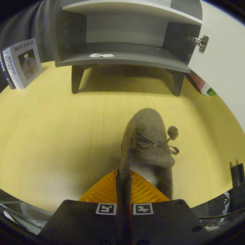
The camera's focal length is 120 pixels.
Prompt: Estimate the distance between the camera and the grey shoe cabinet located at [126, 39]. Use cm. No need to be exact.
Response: 40 centimeters.

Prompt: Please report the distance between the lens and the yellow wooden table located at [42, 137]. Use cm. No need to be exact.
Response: 23 centimeters.

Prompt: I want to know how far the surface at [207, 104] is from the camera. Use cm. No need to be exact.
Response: 34 centimeters.

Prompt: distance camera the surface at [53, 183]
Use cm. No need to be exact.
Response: 17 centimeters.

